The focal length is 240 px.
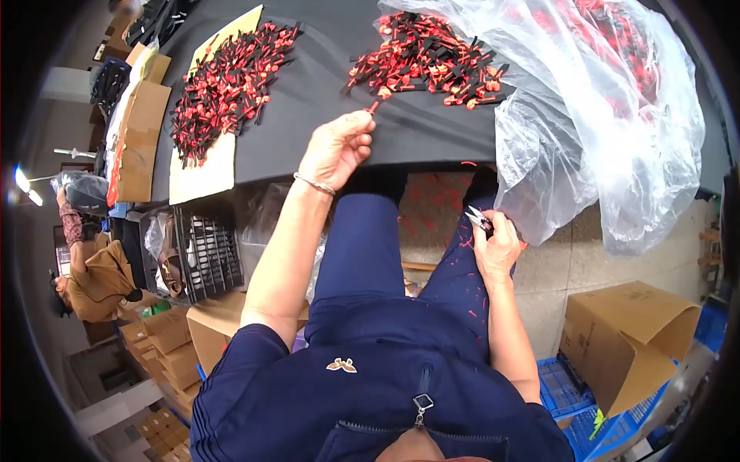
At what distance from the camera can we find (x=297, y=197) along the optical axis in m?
0.279

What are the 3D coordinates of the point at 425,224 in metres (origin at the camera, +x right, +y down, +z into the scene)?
(0.214, -0.014, 1.062)

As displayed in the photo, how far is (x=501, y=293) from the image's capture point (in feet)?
1.153

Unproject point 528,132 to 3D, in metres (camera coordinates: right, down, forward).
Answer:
(0.197, -0.125, 0.249)

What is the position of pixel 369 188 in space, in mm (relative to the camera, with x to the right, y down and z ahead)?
(-19, -84, 509)

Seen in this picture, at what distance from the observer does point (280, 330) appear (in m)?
0.283

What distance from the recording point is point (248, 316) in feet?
0.904

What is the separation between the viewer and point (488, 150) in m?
0.301

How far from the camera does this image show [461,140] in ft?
1.013

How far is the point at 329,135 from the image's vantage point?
26.7 centimetres

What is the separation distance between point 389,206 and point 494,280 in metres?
0.244

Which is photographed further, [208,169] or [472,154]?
[208,169]

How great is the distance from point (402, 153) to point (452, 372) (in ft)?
0.968

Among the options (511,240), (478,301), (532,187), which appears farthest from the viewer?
(478,301)

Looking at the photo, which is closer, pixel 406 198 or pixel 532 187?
pixel 532 187

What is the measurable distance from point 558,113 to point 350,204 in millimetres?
413

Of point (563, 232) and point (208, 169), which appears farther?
point (563, 232)

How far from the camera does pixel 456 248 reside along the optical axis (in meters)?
0.445

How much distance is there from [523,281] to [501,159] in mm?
924

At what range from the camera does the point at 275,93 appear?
37.6 centimetres

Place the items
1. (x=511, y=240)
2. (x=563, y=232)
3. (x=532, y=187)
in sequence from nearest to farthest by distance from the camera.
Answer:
(x=532, y=187) → (x=511, y=240) → (x=563, y=232)

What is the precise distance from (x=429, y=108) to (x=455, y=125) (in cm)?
4.6

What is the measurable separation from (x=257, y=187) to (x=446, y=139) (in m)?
0.759
